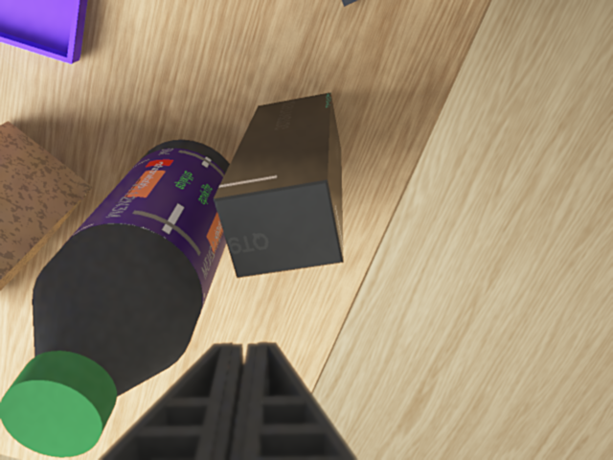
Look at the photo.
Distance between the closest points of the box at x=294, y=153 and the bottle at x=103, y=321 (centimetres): 2.1 cm
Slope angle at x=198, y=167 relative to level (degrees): 90°
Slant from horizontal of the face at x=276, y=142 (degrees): 90°
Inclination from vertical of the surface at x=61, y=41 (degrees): 90°
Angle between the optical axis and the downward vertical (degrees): 27°
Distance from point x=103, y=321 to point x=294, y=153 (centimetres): 8.9 cm
